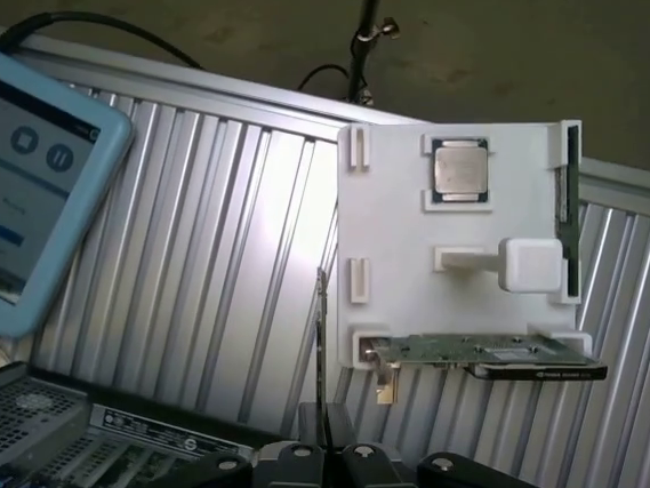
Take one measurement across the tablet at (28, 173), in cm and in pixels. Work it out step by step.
Actual size ≈ 22.0 cm
Opposite edges: (28, 69), (28, 332)
Size in pixels = 332 - 69 = 263 px
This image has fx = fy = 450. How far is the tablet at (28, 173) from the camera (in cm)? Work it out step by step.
Distance = focal length * actual size / size in pixels = 450 * 22.0 / 263 = 37.6 cm
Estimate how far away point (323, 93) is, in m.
1.245
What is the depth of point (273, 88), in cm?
39.6
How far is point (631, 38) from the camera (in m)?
1.224
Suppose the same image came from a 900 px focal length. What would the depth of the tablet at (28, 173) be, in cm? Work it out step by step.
Distance = focal length * actual size / size in pixels = 900 * 22.0 / 263 = 75.3 cm
